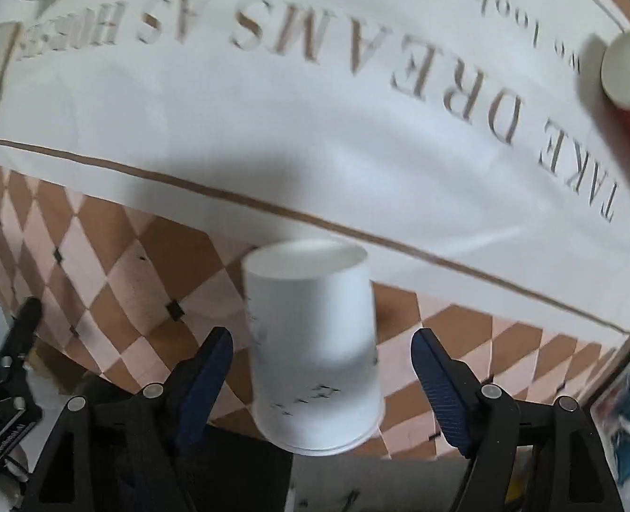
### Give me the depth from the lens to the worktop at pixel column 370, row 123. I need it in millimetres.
About 131 millimetres.

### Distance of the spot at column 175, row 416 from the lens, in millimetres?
About 66 millimetres.

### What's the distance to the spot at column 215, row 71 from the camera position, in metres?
About 0.121 metres.

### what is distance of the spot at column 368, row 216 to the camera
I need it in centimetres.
About 15.2 centimetres.

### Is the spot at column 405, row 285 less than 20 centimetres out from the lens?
Yes.

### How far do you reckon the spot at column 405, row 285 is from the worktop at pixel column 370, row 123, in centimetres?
About 9.6 centimetres.

